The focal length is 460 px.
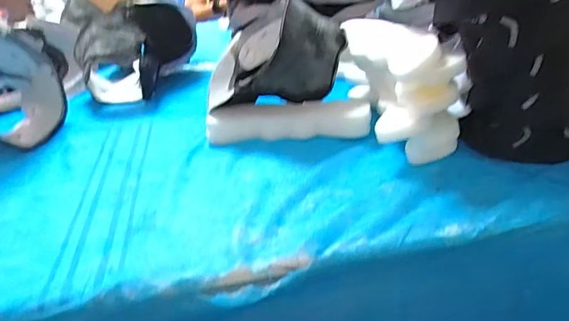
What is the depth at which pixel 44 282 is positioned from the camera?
497 millimetres

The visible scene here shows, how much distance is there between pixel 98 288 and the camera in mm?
480

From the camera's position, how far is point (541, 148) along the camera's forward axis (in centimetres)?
58.8

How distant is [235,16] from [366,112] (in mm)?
430

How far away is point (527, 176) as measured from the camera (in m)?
0.574

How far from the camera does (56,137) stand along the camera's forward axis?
0.802 meters

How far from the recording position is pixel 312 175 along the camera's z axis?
62.8 cm

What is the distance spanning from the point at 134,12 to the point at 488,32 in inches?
26.46

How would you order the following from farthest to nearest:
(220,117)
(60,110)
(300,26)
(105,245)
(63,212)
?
(60,110) → (220,117) → (300,26) → (63,212) → (105,245)

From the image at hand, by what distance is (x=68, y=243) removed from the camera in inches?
21.70

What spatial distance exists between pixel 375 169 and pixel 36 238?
0.447 m

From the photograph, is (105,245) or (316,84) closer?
(105,245)

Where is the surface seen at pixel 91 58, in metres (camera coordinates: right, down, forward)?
(-0.358, -0.190, 0.848)

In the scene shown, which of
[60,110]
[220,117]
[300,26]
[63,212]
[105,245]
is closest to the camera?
[105,245]

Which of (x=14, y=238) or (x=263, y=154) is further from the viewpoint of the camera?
(x=263, y=154)

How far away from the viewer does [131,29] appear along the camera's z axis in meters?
0.899

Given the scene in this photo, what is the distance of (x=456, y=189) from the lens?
56.6cm

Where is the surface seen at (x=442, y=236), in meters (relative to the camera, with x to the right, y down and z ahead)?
(0.173, 0.083, 0.503)

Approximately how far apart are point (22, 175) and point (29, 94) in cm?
21.2

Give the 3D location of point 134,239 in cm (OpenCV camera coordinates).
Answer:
(-18.0, 9.5, 54.4)

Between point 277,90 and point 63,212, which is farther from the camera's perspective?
point 277,90

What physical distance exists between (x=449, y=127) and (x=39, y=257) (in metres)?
0.538

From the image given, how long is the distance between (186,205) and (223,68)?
32.8cm
